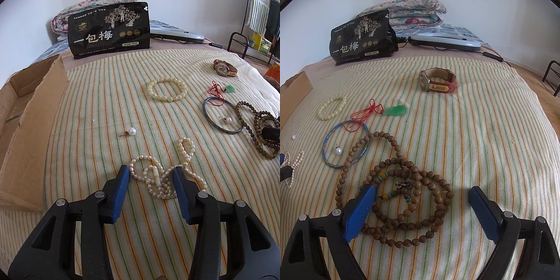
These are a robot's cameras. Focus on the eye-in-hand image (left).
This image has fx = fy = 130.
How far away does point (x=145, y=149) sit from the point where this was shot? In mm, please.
134 mm

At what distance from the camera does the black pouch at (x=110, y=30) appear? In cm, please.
26.7 cm

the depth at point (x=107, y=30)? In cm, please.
26.7 cm

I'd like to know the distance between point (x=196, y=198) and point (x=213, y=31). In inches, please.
87.1 in

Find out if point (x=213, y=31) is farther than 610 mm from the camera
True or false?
True

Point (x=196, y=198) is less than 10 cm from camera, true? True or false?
True

